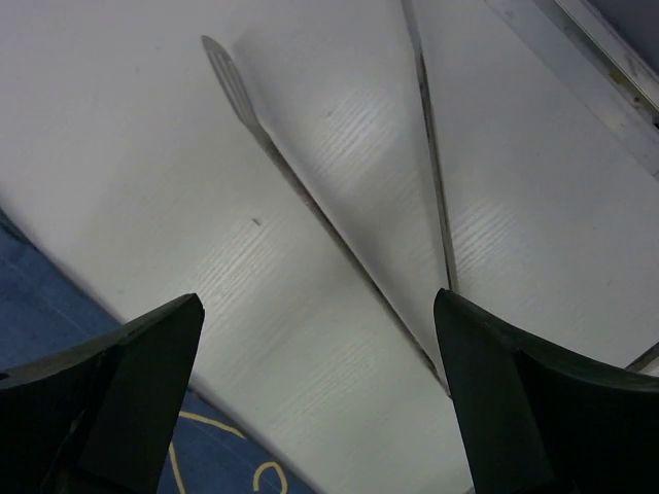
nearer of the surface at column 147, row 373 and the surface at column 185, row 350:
surface at column 147, row 373
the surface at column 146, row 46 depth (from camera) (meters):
0.26
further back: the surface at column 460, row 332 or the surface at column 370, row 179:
surface at column 370, row 179
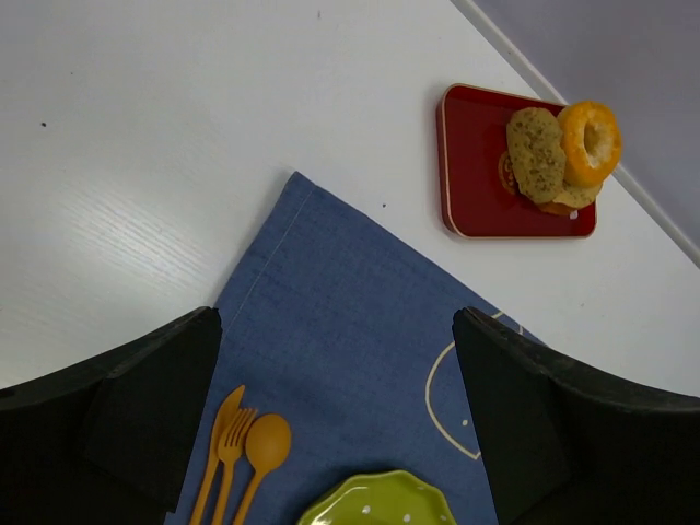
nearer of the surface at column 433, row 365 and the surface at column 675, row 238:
surface at column 433, row 365
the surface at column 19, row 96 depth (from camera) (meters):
0.30
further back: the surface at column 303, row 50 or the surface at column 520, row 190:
surface at column 520, row 190
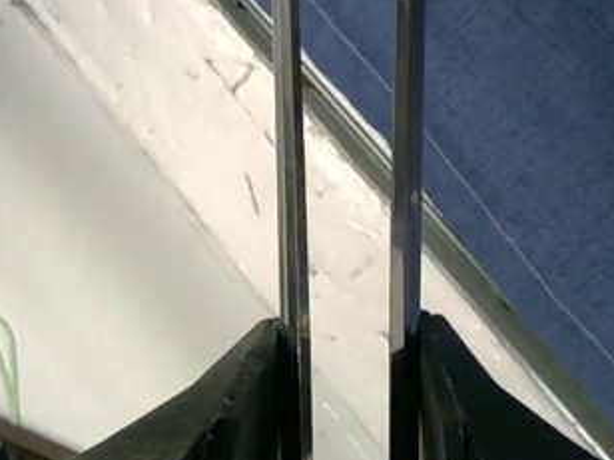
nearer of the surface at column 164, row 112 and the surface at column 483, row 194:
surface at column 483, row 194
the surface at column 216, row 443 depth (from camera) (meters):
0.09
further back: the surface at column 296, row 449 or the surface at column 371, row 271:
surface at column 371, row 271
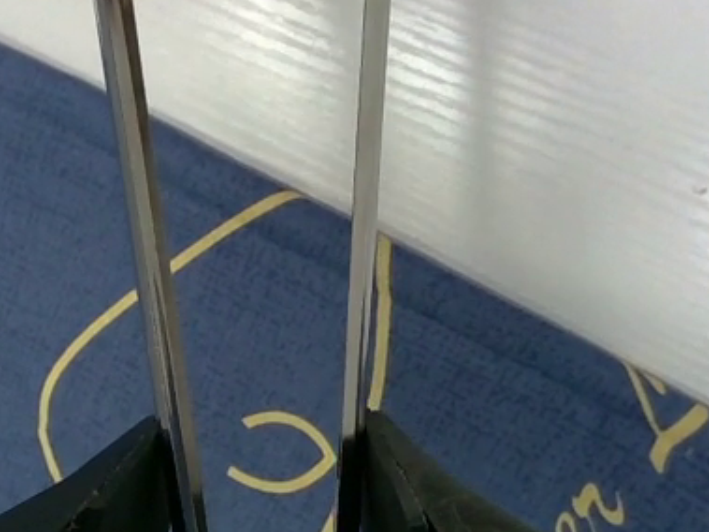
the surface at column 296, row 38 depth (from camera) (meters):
0.21
